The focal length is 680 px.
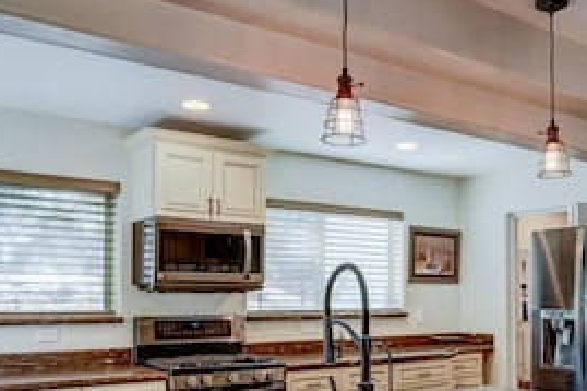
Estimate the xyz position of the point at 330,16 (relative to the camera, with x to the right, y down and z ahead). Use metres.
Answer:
(0.13, -0.56, 2.22)

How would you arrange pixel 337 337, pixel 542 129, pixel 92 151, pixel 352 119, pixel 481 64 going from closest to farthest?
pixel 352 119 → pixel 481 64 → pixel 542 129 → pixel 92 151 → pixel 337 337

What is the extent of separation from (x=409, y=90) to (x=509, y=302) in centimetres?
330

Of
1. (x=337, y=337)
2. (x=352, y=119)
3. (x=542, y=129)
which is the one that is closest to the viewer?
(x=352, y=119)

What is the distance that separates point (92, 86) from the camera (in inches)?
144

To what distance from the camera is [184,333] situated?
445 cm

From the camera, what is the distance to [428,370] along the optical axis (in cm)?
491

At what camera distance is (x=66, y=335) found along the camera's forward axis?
4.19 m

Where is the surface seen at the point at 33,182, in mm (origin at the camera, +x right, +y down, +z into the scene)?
(-1484, -55, 4194)

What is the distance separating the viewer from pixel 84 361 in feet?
13.8

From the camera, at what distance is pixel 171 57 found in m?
2.26

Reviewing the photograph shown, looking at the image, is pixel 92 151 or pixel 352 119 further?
pixel 92 151

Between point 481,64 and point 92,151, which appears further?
point 92,151

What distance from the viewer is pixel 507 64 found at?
8.65ft

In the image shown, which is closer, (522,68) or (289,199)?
(522,68)

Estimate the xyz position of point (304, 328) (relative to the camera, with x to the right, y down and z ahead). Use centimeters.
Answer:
(9, 101, 508)

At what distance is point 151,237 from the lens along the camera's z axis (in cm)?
418

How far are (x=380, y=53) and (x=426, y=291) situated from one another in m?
3.55

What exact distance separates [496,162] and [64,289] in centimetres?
326

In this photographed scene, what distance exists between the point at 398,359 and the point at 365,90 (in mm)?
2694

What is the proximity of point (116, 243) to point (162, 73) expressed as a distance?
1476mm

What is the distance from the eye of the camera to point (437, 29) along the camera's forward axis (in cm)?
244

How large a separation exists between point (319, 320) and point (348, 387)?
76 cm
